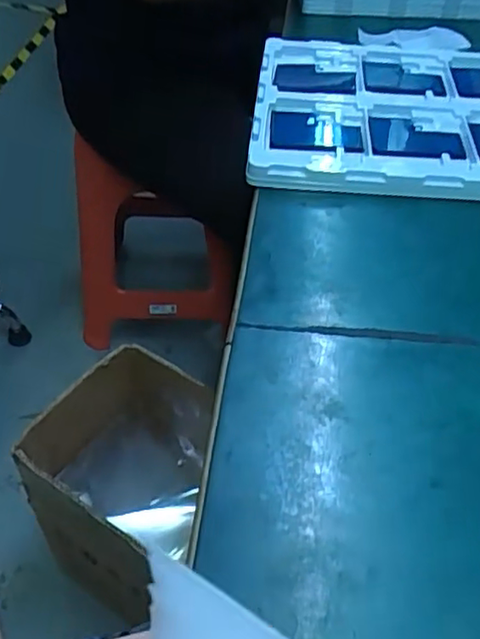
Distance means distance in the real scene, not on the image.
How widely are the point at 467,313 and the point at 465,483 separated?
14.5 cm

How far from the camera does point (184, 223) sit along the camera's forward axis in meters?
1.490

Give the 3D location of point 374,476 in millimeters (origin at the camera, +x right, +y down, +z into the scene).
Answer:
(79, 93, 357)

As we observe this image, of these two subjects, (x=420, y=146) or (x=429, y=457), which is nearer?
(x=429, y=457)

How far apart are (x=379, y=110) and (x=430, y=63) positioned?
13.7 centimetres

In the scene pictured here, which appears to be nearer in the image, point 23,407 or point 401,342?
point 401,342

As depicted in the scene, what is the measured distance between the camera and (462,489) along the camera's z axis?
1.136 feet

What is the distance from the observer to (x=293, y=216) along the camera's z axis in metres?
0.536

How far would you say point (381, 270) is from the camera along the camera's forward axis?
478 mm

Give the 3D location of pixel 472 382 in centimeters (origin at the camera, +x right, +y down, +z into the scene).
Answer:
(15.6, 4.2, 40.2)

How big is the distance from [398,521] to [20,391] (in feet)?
3.712

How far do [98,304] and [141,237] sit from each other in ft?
1.069

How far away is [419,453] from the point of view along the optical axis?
1.200ft

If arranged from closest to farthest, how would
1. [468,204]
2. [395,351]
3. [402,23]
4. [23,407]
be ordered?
[395,351], [468,204], [402,23], [23,407]

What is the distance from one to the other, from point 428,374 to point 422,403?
0.025 m

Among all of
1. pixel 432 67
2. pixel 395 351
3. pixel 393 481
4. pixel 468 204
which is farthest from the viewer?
pixel 432 67

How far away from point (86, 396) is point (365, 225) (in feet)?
1.719

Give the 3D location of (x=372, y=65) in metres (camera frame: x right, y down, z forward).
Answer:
(0.152, -0.290, 0.708)

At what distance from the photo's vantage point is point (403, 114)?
61.8 centimetres

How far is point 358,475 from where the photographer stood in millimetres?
358

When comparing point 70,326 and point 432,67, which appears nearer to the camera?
point 432,67

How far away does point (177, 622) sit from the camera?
0.110 m

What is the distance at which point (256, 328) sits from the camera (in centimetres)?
44.0
